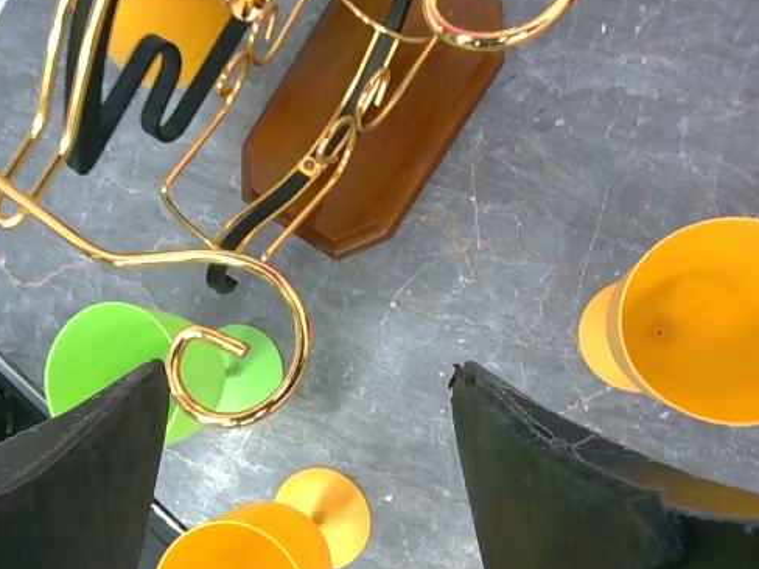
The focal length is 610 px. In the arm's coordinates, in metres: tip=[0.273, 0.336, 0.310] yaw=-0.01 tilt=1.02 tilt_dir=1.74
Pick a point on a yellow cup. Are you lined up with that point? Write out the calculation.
Yellow cup: at (705, 328)
Spot straight below the gripper: (426, 381)
Gap right in the picture ≈ 0.157 m
Gap up in the picture ≈ 0.029 m
Picture right, in the arm's axes = (cos(yaw), sin(yaw)) = (cos(-0.01), sin(-0.01)) = (1.000, -0.010)
Picture up, in the arm's axes = (-sin(yaw), cos(yaw)) = (0.010, 1.000)
Move = gap right × picture right + gap up × picture up = 0.157 × (1.000, -0.010) + 0.029 × (0.010, 1.000) = (0.157, 0.027) m
Target = tip + move = (0.273, 0.336) + (0.157, 0.027) = (0.430, 0.363) m
Length of the move = √(0.157² + 0.027²) = 0.159 m
Lined up (within 0.02 m)? 0.159 ≥ 0.02, so no
